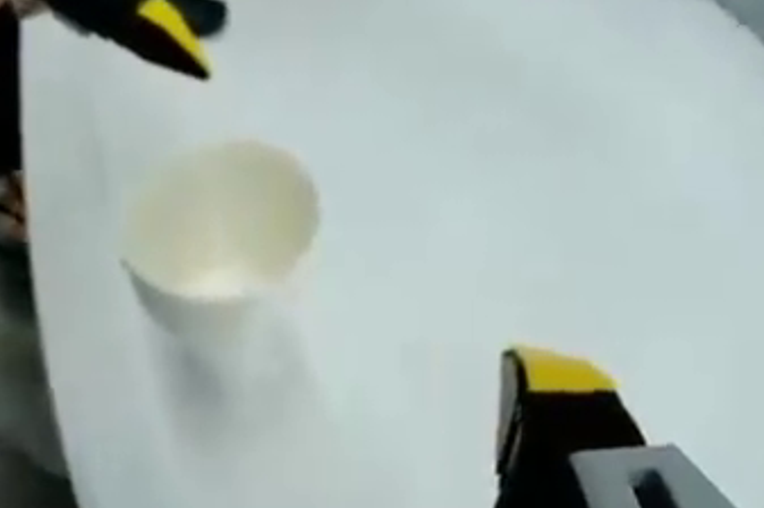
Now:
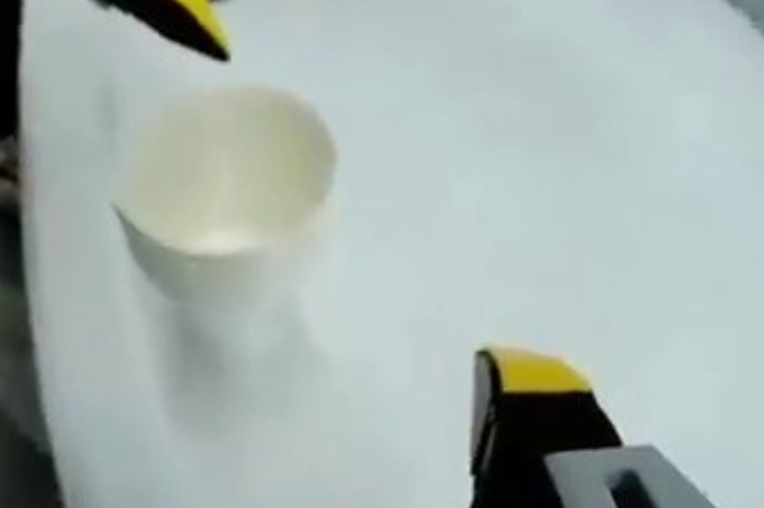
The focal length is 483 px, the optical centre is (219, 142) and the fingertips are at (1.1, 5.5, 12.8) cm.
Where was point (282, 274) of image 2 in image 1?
[276, 310]
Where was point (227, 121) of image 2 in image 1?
[217, 176]
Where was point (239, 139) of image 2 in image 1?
[228, 192]
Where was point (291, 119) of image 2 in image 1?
[278, 173]
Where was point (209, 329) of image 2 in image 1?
[208, 359]
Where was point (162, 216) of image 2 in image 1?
[159, 263]
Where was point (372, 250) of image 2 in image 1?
[365, 277]
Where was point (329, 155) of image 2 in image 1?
[316, 205]
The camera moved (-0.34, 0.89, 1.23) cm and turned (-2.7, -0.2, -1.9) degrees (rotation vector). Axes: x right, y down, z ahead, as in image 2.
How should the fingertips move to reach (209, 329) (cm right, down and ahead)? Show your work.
Same point in image 1: (208, 359)
Lens distortion: too large to triangulate
Estimated depth ~ 21.9 cm
Right of the camera ~ -0.5 cm
Down from the camera ~ 9.0 cm
From the fingertips = (right, down, depth) - fingertips = (-0.5, 9.0, 21.9) - (1.1, 5.5, 12.8) = (-1.6, 3.5, 9.1) cm
Would the fingertips close on that exact spot? no
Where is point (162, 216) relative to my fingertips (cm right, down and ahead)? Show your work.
Same point in image 1: (159, 263)
Lens distortion: too large to triangulate
Estimated depth ~ 15.1 cm
Right of the camera = (x - centre x) * depth / focal length = (162 - 219) * 15.1 / 483 = -1.8 cm
Down from the camera = (y - centre y) * depth / focal length = (216 - 142) * 15.1 / 483 = 2.3 cm
From the fingertips = (right, down, depth) - fingertips = (-1.8, 2.3, 15.1) - (1.1, 5.5, 12.8) = (-2.9, -3.2, 2.3) cm
Would the fingertips close on that exact spot? no
